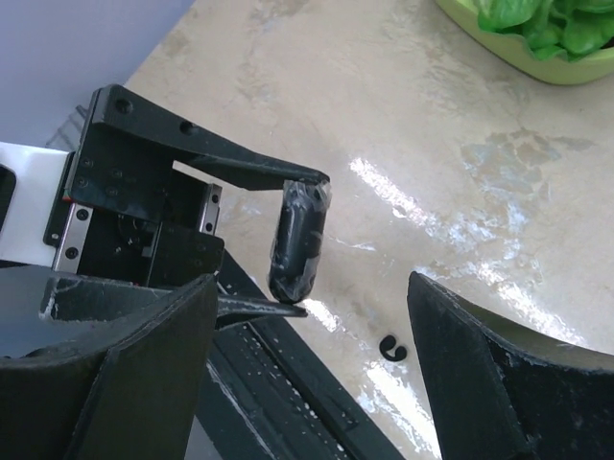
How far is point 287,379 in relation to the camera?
0.402 meters

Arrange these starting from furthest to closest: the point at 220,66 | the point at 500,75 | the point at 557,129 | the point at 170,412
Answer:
1. the point at 220,66
2. the point at 500,75
3. the point at 557,129
4. the point at 170,412

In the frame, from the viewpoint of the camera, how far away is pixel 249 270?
44.8 cm

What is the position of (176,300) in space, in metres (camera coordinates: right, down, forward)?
(-0.040, 0.019, 0.110)

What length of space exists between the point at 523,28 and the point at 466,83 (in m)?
0.138

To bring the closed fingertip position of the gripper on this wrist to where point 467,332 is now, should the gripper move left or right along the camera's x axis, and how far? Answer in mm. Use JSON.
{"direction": "right", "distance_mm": 38}

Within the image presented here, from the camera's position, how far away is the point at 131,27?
0.585 meters

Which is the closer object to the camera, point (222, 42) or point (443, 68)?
point (443, 68)

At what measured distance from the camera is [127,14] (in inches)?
22.44

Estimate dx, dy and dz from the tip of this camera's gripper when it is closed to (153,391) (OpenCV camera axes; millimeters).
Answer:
(-37, 19, -60)

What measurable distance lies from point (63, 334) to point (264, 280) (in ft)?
1.020

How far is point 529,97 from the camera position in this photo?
15.05 inches

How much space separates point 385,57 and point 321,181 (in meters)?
0.318

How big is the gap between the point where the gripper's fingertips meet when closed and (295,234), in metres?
0.045

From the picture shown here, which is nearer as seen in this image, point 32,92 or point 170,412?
point 170,412

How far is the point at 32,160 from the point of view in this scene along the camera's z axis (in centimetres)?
18.0

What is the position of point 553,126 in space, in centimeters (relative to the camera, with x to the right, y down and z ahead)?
(23.5, -10.7, 36.8)

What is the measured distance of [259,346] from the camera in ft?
1.380

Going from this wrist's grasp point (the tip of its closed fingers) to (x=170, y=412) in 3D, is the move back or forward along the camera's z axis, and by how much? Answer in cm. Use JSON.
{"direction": "back", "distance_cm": 5.0}

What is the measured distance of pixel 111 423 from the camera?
0.071 m

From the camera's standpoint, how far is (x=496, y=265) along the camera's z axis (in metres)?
0.358

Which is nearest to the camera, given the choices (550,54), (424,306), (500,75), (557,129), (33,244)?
(424,306)

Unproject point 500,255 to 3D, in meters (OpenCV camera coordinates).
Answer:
(0.177, 0.019, 0.359)

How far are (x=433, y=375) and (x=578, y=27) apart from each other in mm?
304

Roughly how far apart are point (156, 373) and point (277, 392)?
0.337m

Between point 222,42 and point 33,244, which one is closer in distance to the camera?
point 33,244

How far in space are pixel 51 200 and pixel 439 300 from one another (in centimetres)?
18.6
